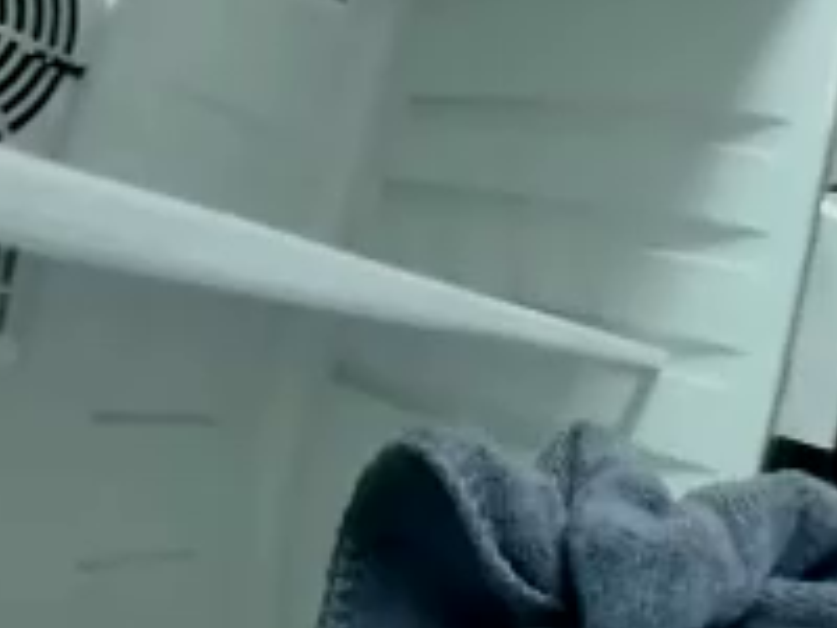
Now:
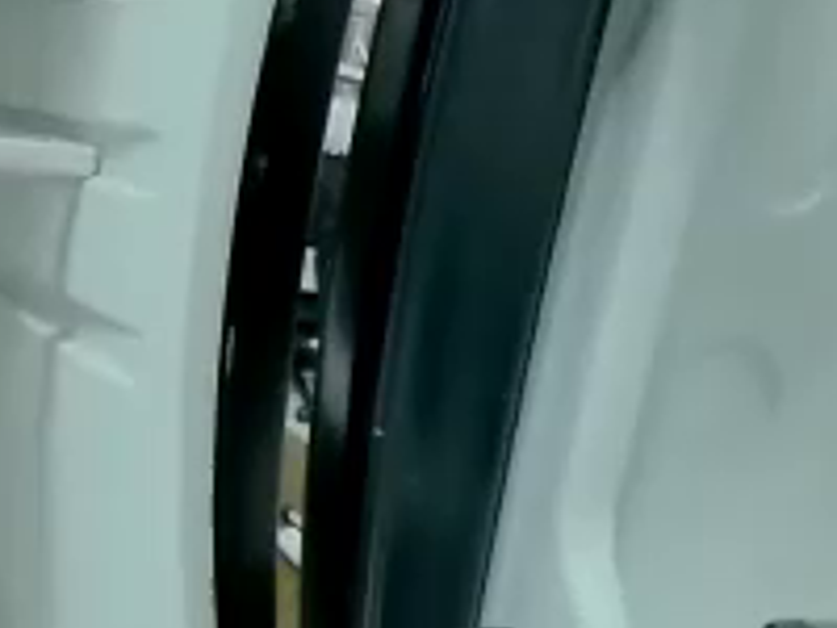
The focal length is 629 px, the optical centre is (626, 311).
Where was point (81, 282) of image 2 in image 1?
[659, 439]
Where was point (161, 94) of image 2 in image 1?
[740, 330]
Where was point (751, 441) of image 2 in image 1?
out of view
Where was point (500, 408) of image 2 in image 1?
out of view
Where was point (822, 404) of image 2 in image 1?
out of view
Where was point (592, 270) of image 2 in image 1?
out of view
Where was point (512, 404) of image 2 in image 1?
out of view
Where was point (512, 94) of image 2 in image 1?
out of view
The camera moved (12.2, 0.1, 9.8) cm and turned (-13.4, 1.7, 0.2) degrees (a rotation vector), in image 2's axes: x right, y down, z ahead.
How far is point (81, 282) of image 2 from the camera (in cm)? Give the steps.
In image 1: (659, 439)
Lens distortion: too large to triangulate
Estimated depth ≈ 11.5 cm
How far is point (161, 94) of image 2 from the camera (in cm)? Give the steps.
In image 1: (740, 330)
Lens distortion: too large to triangulate
Estimated depth ≈ 10.4 cm
